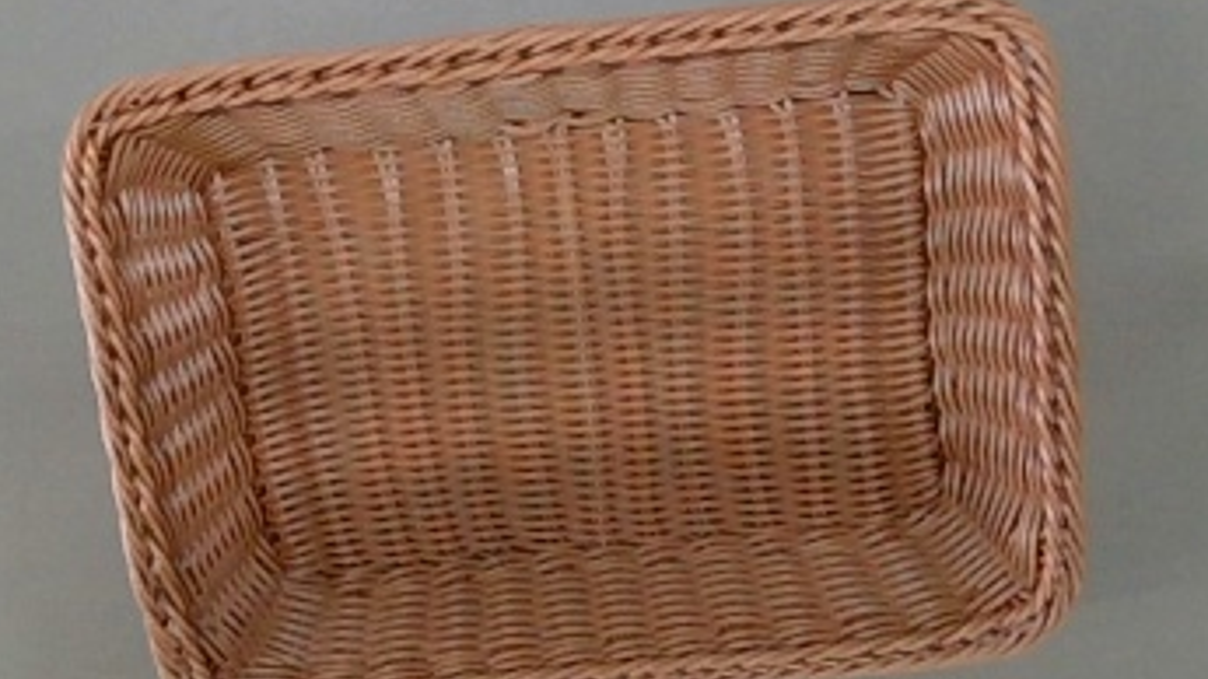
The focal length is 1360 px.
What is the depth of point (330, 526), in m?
0.547
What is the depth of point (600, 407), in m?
0.536
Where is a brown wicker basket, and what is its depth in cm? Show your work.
Pixel: (1027, 271)
Endpoints: (103, 411), (1068, 314)
Apparent size = sqrt((1068 - 103)^2 + (411 - 314)^2) = 970 px
Real size: about 33.6 cm
Depth = focal length * real size / apparent size = 1360 * 33.6 / 970 = 47.1 cm
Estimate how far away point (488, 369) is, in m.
0.534
